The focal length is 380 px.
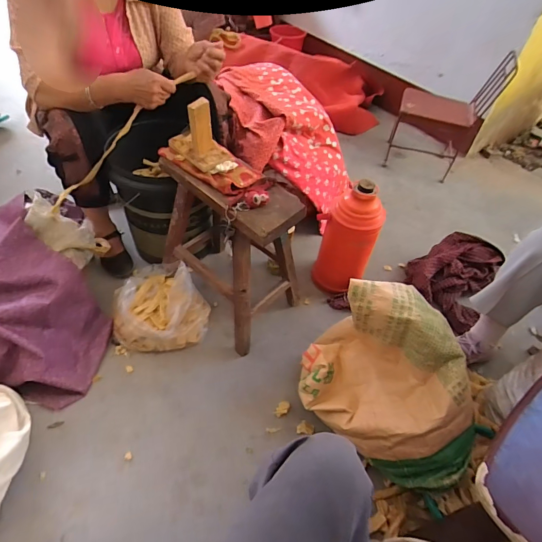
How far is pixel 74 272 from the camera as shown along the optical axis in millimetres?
970

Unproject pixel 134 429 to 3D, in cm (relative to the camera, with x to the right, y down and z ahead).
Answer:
(-32.6, 37.7, 89.6)

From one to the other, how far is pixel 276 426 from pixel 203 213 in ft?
2.03

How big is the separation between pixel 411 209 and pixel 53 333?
1273 mm

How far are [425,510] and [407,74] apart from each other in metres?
1.85

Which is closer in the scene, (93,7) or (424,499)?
(424,499)

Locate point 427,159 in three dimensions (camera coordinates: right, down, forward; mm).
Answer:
(736, -527, 1769)

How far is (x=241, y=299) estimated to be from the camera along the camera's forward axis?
0.92m

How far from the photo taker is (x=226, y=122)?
3.851 ft

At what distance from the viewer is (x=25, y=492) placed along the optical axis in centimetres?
80.2

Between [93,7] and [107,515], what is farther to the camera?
[93,7]

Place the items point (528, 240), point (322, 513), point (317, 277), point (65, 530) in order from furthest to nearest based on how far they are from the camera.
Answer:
point (317, 277)
point (528, 240)
point (65, 530)
point (322, 513)

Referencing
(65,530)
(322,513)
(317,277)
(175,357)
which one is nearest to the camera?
(322,513)

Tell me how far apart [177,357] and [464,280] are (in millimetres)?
930

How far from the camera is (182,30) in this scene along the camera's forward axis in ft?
3.45

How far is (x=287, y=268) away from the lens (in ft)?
3.36

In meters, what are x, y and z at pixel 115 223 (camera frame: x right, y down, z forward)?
(-0.519, -0.158, 1.251)

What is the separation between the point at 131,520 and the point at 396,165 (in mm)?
1626

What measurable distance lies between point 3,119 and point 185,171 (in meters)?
1.41

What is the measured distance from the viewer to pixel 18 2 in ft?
2.80

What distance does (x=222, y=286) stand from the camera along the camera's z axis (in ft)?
3.20

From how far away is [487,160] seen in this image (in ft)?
5.90

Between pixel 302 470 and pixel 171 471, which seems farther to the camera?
pixel 171 471
